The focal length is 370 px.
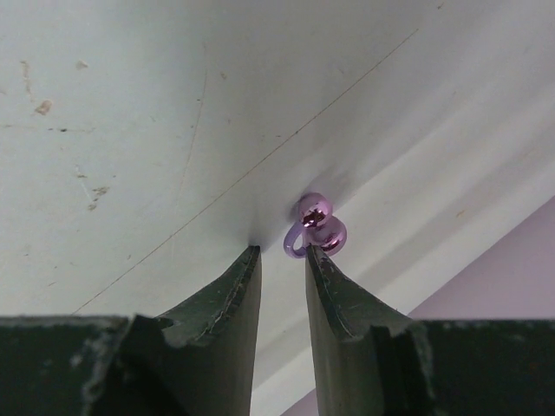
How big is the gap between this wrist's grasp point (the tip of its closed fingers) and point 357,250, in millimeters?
81

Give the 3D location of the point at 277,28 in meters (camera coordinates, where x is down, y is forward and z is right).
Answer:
(-0.041, 0.086, 0.000)

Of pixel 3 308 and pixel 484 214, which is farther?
pixel 484 214

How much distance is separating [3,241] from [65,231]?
0.013 meters

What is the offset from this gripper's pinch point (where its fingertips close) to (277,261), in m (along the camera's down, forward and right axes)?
(0.006, 0.020, -0.002)

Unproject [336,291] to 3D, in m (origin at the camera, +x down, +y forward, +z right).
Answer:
(0.021, 0.094, 0.015)

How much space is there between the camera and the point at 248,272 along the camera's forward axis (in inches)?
4.26

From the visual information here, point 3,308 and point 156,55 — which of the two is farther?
point 3,308

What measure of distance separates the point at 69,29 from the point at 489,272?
577 millimetres

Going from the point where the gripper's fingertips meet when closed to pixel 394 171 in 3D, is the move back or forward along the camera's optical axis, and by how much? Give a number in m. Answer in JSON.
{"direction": "forward", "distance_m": 0.022}

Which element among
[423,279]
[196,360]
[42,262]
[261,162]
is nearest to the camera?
[196,360]

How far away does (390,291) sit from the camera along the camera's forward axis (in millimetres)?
340

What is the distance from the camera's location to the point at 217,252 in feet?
0.450

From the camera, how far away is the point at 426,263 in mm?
341

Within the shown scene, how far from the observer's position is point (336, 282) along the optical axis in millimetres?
99

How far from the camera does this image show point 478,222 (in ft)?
1.117

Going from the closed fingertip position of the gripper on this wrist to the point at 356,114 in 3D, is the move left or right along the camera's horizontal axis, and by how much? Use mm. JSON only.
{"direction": "right", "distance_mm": 25}

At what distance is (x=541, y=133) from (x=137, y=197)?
28.1 centimetres

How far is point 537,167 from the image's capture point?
12.79 inches

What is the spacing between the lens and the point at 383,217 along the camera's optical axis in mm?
204

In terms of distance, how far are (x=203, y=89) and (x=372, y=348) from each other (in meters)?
0.068

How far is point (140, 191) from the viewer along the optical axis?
0.097 metres

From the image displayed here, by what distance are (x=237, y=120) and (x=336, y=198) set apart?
73mm

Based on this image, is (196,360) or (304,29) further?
(304,29)

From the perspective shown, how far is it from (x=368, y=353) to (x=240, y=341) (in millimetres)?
40

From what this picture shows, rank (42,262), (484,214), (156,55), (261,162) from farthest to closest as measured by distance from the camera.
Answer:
(484,214) > (261,162) > (42,262) > (156,55)

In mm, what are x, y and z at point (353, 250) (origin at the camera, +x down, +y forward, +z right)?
(24, 213, 43)
